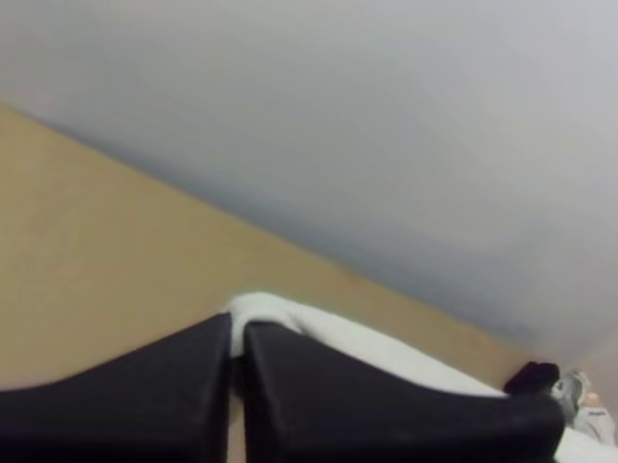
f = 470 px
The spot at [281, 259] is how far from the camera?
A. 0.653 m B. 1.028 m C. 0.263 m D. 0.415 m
A. 0.653 m
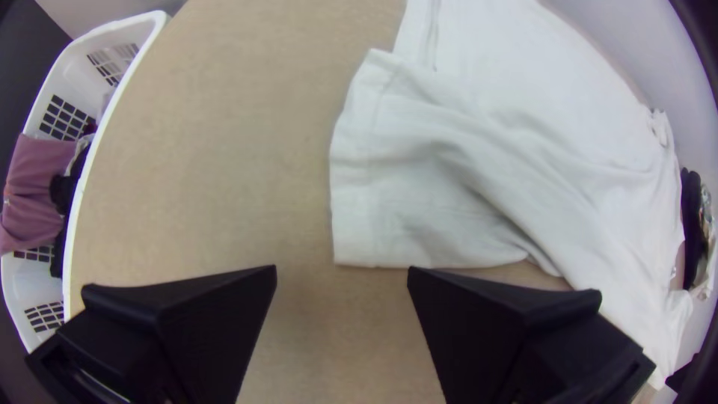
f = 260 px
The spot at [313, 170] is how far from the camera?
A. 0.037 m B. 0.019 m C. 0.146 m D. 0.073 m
C. 0.146 m
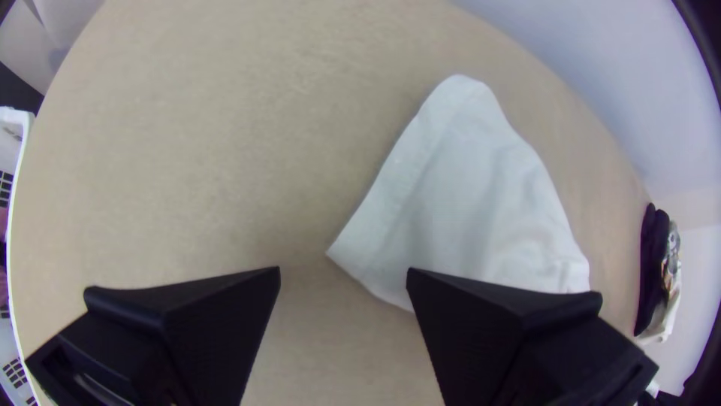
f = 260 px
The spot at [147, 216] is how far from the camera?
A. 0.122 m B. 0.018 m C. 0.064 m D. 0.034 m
A. 0.122 m
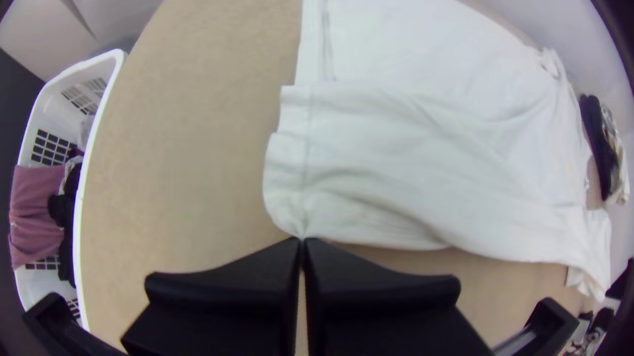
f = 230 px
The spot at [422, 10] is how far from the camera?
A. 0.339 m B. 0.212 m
B. 0.212 m
